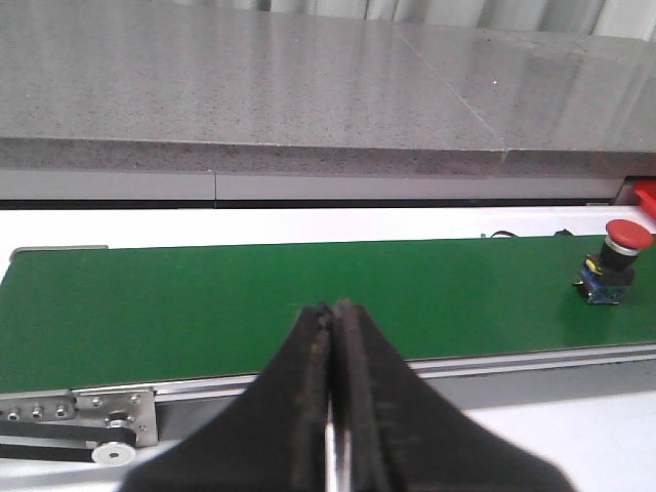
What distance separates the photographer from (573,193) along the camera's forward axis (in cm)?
73.6

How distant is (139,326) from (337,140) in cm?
34.1

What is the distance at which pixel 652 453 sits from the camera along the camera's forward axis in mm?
422

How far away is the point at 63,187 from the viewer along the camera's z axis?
0.601 meters

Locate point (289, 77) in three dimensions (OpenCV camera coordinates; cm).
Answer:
(-6.2, -23.1, 79.7)

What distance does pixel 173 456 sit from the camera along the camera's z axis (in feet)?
0.197

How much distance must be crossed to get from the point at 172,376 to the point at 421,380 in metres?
0.311

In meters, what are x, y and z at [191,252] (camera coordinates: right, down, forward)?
(-0.126, 0.027, 0.462)

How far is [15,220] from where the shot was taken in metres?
0.583

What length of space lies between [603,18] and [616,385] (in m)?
1.146

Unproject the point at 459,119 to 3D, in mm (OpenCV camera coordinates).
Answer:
(189, -150, 727)

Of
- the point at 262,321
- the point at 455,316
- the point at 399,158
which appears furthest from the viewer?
the point at 399,158

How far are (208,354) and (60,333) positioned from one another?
0.110 m

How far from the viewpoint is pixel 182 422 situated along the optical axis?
40.0 centimetres

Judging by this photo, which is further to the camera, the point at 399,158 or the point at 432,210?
the point at 432,210

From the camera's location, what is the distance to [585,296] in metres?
0.466

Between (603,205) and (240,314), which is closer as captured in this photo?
(240,314)

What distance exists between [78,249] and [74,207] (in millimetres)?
197

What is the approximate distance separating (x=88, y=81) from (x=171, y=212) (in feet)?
0.765

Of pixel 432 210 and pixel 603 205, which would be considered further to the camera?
pixel 603 205

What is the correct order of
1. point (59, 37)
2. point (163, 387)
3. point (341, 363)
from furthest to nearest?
point (59, 37) > point (163, 387) > point (341, 363)

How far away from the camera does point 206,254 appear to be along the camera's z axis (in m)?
0.463

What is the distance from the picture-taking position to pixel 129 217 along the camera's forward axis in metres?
0.610
